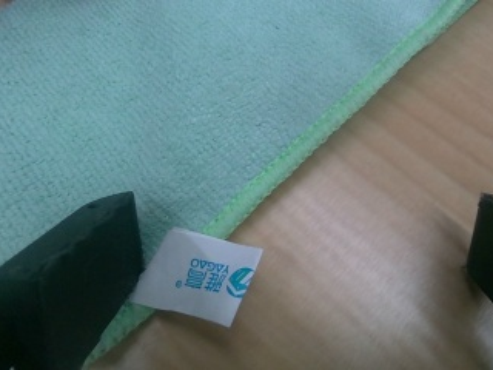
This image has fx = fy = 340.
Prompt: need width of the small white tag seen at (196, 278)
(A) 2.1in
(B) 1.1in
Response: (B)

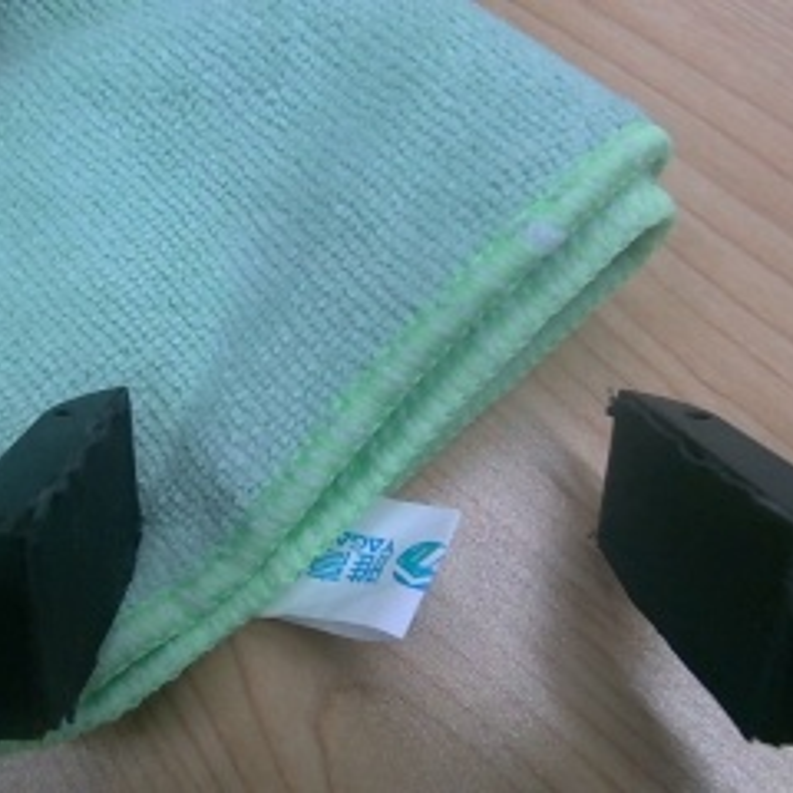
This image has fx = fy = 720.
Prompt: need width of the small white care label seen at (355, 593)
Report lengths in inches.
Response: 0.6in

